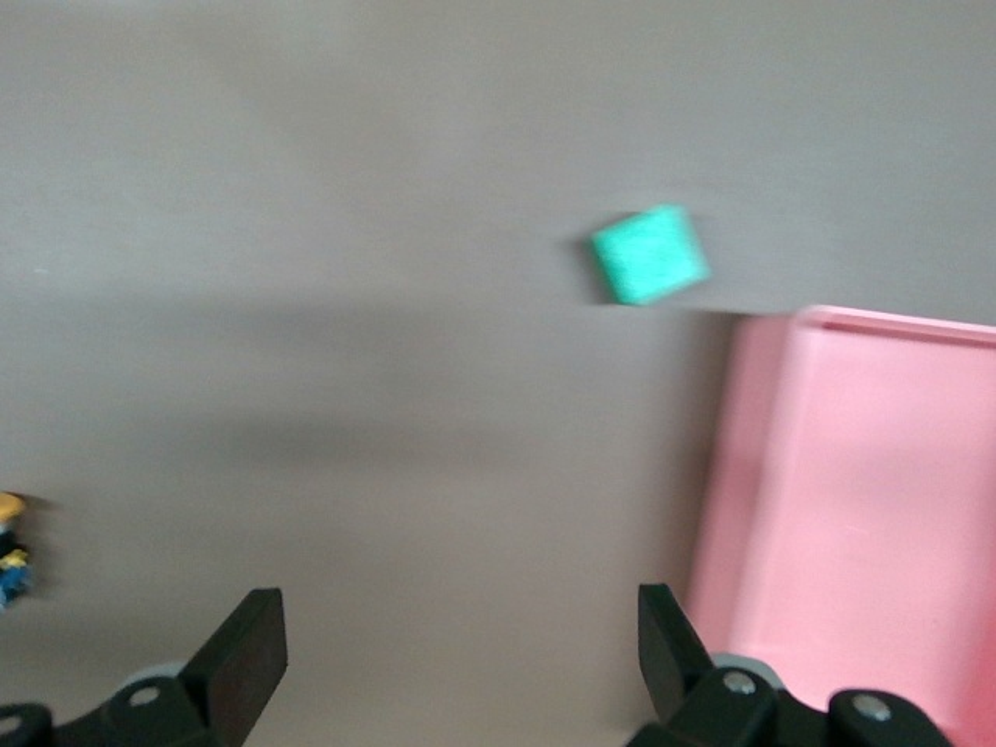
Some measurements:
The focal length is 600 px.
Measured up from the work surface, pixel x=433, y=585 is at 0 mm.
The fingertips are 276 mm off the work surface.
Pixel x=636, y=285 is 50 mm above the work surface.
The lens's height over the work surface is 429 mm.
